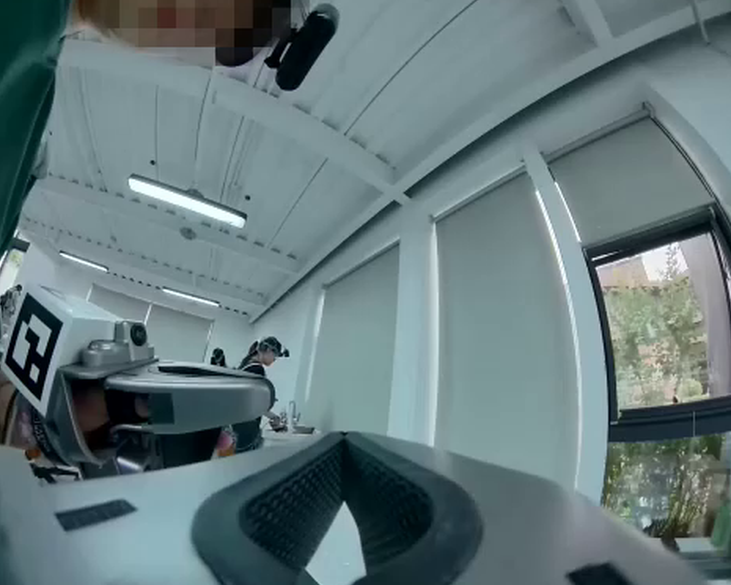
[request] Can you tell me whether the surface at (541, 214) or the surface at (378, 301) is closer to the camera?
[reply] surface at (541, 214)
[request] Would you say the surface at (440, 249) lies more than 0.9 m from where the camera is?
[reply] Yes
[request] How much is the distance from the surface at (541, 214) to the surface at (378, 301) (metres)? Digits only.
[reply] 1.29
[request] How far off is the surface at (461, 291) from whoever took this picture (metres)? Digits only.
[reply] 1.38
